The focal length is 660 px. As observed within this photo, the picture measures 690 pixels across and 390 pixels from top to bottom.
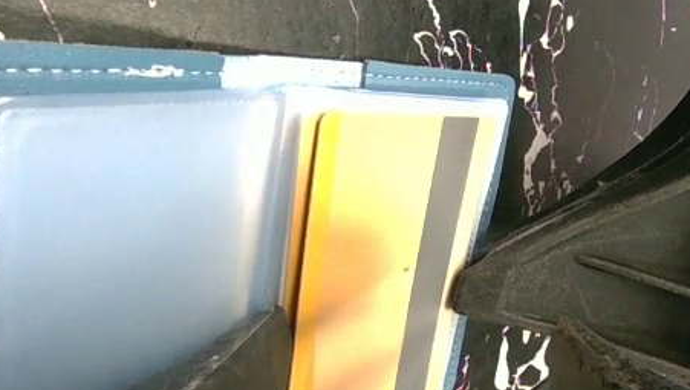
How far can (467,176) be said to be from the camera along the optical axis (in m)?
0.170

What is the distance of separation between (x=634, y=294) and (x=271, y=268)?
10.5 centimetres

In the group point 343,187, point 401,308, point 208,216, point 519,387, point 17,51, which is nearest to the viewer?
point 17,51

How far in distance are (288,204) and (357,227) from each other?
0.069 feet

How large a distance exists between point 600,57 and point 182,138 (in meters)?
0.164

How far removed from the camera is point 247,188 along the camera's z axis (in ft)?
0.415

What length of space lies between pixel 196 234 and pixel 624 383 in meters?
0.076

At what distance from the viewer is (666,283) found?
0.561 ft

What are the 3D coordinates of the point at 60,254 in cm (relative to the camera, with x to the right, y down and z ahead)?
(-4.2, 0.9, 10.2)

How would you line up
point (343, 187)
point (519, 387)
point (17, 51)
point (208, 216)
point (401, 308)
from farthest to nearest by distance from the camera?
point (519, 387)
point (401, 308)
point (343, 187)
point (208, 216)
point (17, 51)

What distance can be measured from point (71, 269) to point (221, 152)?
0.032 m

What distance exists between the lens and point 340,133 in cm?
13.9

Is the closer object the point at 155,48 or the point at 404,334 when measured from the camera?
the point at 155,48

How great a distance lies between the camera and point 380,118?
145mm

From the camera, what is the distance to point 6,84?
3.70 inches

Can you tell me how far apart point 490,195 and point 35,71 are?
0.123 metres

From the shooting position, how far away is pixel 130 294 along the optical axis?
11.4 cm

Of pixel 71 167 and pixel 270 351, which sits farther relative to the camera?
pixel 270 351

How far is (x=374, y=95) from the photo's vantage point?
0.479 feet

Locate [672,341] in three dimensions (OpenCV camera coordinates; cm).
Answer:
(9.5, 4.3, 18.0)

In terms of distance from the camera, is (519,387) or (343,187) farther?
(519,387)

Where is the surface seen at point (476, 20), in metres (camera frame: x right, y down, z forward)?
(0.035, -0.046, 0.176)

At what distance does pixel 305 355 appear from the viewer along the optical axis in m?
0.152
